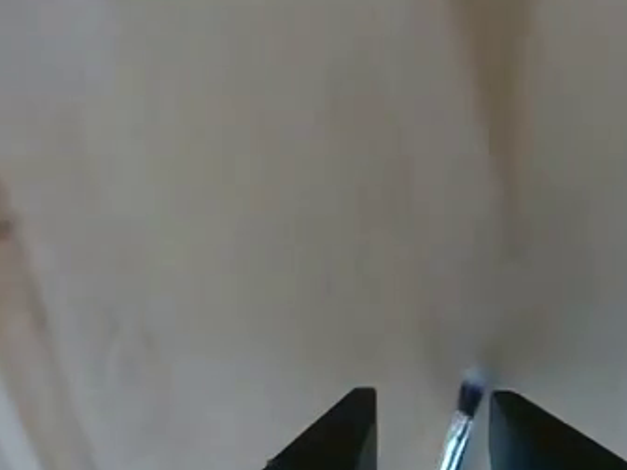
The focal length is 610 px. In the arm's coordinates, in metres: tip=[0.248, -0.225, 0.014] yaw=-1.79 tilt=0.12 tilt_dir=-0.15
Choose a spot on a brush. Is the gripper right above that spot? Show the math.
Brush: pixel (473, 387)
Where the gripper would land: (438, 389)
Offset right in the image ≈ 0.008 m
Offset up in the image ≈ 0.001 m
Image right, in the arm's axes = (cos(yaw), sin(yaw)) = (cos(-1.79), sin(-1.79)) = (-0.217, -0.976)
Image up, in the arm's axes = (-sin(yaw), cos(yaw)) = (0.976, -0.217)
Move = offset right * image right + offset up * image up = 0.008 * (-0.217, -0.976) + 0.001 * (0.976, -0.217) = (-0.001, -0.008) m
New position = tip + move = (0.248, -0.225) + (-0.001, -0.008) = (0.247, -0.233) m
Distance to move = sqrt((-0.001)^2 + (-0.008)^2) = 0.008 m
Lined up (within 0.02 m)? 0.008 < 0.02, so yes
